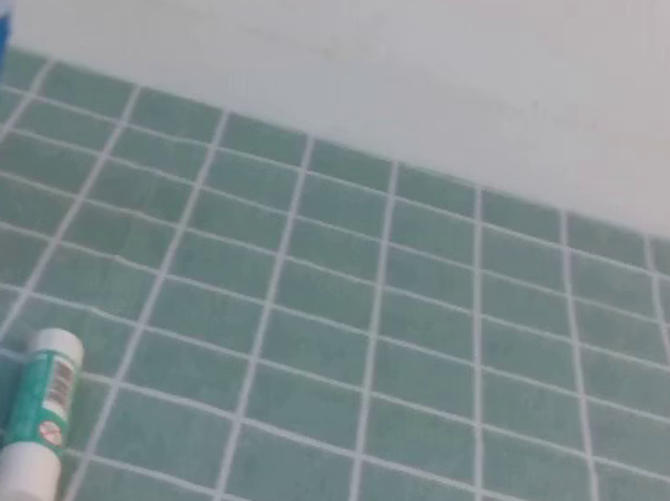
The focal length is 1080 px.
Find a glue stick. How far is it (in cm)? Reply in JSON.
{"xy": [22, 492], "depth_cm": 34.6}
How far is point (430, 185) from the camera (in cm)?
61.1
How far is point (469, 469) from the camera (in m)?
0.437
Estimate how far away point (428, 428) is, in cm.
45.0
